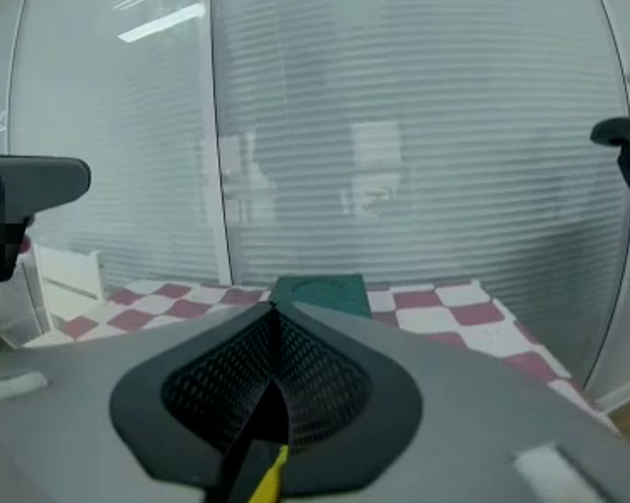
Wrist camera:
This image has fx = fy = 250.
The estimated depth of point (417, 102) from the camera is 0.430 m.
From the viewpoint of this photo, point (93, 93) is 0.473 m away.
In camera coordinates, point (473, 61) has a depth of 0.387 m.
The estimated depth of point (471, 244) from the camera is 0.516 m.
Seen from the camera, point (437, 309) lies at a depth of 0.438 m.
As the crow flies, point (437, 309) to point (471, 244) is 0.179 m.
Point (464, 21) is at a depth of 0.356 m.
